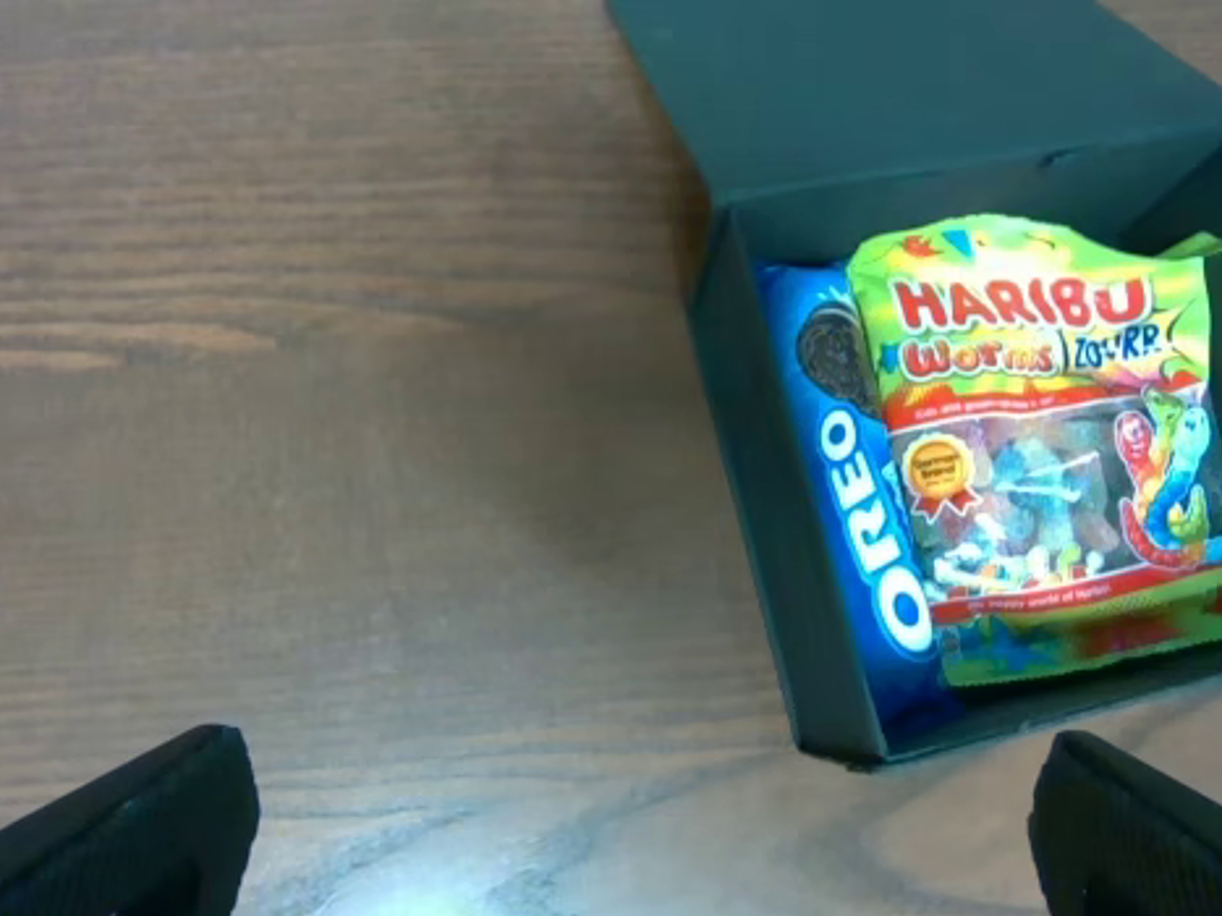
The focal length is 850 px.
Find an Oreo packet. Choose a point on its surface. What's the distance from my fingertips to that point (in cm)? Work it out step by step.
Where the fingertips would meet: pixel (627, 773), depth ≈ 9.5 cm
Oreo packet: pixel (825, 375), depth ≈ 30.1 cm
Ahead = object depth - fingertip depth = 30.1 - 9.5 = 20.6 cm
Right of the fingertips ≈ 6.8 cm
Down from the fingertips ≈ -6.8 cm
Distance = sqrt(ahead^2 + right^2 + down^2) = sqrt(20.6^2 + 6.8^2 + (-6.8)^2) = 22.7 cm
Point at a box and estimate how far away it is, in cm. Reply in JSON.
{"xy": [877, 116], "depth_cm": 30.7}
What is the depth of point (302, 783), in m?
0.298
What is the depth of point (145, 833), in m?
0.076
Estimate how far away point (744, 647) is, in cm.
32.1
